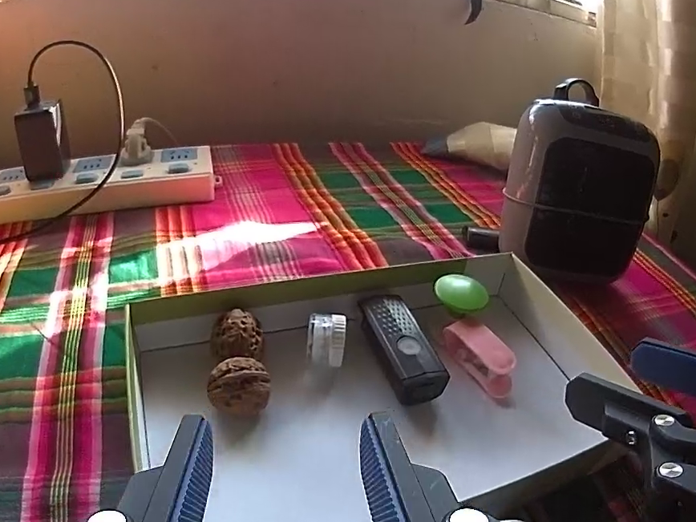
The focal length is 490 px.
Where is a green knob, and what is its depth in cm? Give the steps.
Location: (459, 294)
Endpoints: (435, 281), (485, 306)
Span in the image = √((485 - 435)² + (306 - 281)²) = 56 px
Actual span ≈ 3.2 cm
Depth = focal length × actual span / span in the image = 490 × 3.2 / 56 = 28.0 cm
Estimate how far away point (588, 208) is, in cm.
28.9
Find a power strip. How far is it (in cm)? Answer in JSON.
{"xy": [179, 175], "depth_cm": 39.8}
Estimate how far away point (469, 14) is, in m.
0.52
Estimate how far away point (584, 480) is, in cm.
20.1
